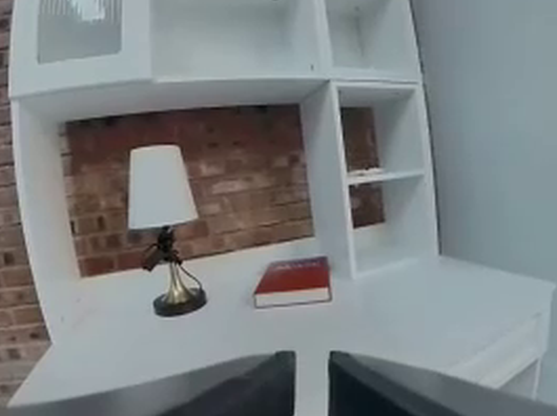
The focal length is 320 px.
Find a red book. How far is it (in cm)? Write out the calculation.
Location: (291, 282)
Edge pixels: (257, 286), (329, 278)
Size in the image = sqrt((329 - 257)^2 + (286 - 278)^2) = 72 px
Physical size ≈ 16.9 cm
Distance = focal length * physical size / size in the image = 320 * 16.9 / 72 = 75.1 cm
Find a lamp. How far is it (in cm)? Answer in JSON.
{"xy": [160, 215], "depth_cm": 63.9}
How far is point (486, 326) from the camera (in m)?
0.484
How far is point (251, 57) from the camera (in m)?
0.911
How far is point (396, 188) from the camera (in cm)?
99.5
